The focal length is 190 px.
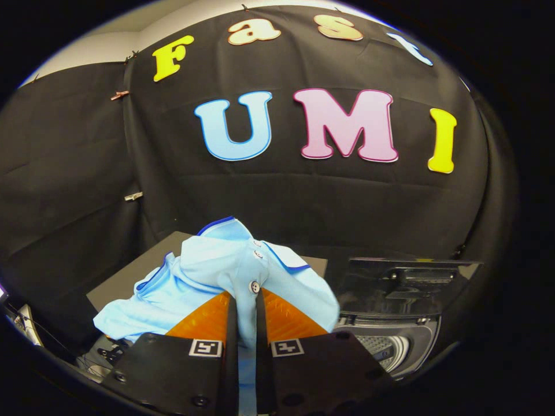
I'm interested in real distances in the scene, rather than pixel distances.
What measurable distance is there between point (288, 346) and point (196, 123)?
2.952 feet

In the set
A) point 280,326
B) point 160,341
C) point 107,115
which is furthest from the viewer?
point 107,115

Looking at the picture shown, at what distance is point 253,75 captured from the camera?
58.7 centimetres

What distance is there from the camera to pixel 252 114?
67.0 cm

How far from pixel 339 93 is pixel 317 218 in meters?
0.609

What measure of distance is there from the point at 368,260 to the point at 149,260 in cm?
46.5

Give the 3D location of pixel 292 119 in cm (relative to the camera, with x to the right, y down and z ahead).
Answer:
(6.9, -39.2, 66.0)

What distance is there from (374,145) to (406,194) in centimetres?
26.9

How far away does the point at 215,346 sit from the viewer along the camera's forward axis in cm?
5.7

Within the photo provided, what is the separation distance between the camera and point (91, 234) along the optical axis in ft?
2.055

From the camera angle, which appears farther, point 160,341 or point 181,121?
point 181,121

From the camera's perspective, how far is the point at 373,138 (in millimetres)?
615

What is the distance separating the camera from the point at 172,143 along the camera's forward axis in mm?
778

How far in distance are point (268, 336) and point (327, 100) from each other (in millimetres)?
773

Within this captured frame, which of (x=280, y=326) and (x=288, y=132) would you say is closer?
(x=280, y=326)

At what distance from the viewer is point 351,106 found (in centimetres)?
57.8

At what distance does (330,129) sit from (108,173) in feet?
3.636

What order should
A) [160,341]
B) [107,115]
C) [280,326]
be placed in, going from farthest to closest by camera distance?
[107,115] → [280,326] → [160,341]

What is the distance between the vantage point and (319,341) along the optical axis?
6.4cm

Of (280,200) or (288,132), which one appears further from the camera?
(280,200)

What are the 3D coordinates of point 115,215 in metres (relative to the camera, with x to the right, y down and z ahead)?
(-0.885, 0.039, 0.769)

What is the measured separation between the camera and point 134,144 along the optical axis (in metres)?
0.794

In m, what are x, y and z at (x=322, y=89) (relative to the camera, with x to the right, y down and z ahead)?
(0.195, -0.516, 0.572)
